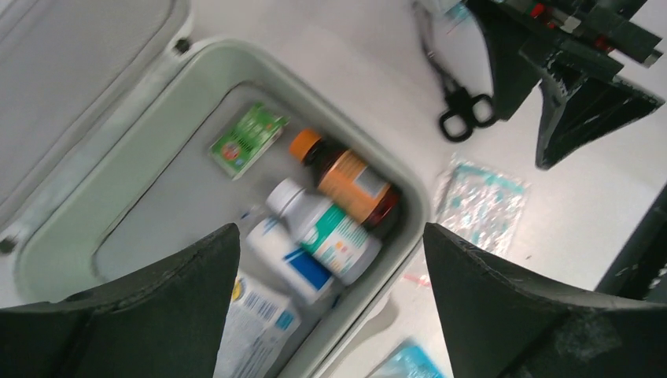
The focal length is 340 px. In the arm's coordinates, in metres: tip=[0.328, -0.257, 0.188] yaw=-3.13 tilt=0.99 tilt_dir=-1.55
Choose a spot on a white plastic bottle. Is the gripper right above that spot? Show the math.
White plastic bottle: pixel (327, 232)
Spot straight below the gripper: (333, 229)
Offset right in the picture ≈ -0.005 m
Offset up in the picture ≈ -0.002 m
Picture right, in the arm's axes = (cos(yaw), sin(yaw)) = (cos(-3.13), sin(-3.13)) = (-1.000, -0.012)
Picture up, in the arm's axes = (-sin(yaw), cos(yaw)) = (0.012, -1.000)
Move = offset right · picture right + offset up · picture up = -0.005 · (-1.000, -0.012) + (-0.002) · (0.012, -1.000) = (0.005, 0.002) m
Target = tip + move = (0.328, -0.257) + (0.005, 0.002) = (0.333, -0.255) m
Distance to move = √(0.005² + 0.002²) = 0.005 m
Lined up (within 0.02 m)? 0.005 < 0.02, so yes
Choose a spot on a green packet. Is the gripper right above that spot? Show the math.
Green packet: pixel (244, 142)
Spot straight below the gripper: (333, 229)
Offset right in the picture ≈ -0.079 m
Offset up in the picture ≈ 0.077 m
Picture right, in the arm's axes = (cos(yaw), sin(yaw)) = (cos(-3.13), sin(-3.13)) = (-1.000, -0.012)
Picture up, in the arm's axes = (-sin(yaw), cos(yaw)) = (0.012, -1.000)
Move = offset right · picture right + offset up · picture up = -0.079 · (-1.000, -0.012) + 0.077 · (0.012, -1.000) = (0.080, -0.076) m
Target = tip + move = (0.328, -0.257) + (0.080, -0.076) = (0.408, -0.333) m
Distance to move = √(0.080² + (-0.076)²) = 0.110 m
Lined up (within 0.02 m)? 0.110 ≥ 0.02, so no
